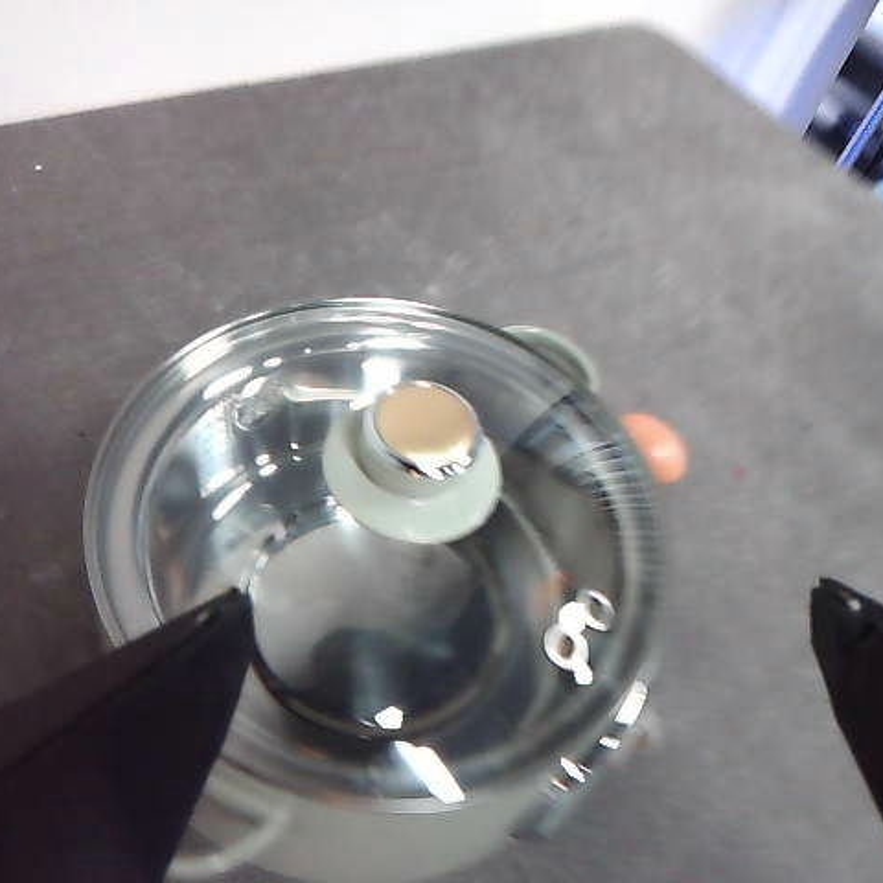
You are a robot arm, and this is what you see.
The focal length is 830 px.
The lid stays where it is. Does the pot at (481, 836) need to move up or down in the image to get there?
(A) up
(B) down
(A) up
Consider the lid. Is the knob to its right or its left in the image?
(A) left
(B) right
(B) right
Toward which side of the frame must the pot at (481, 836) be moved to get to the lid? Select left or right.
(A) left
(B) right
(A) left
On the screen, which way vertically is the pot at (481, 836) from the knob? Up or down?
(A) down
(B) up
(A) down
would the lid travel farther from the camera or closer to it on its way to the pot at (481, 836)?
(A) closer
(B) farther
(A) closer
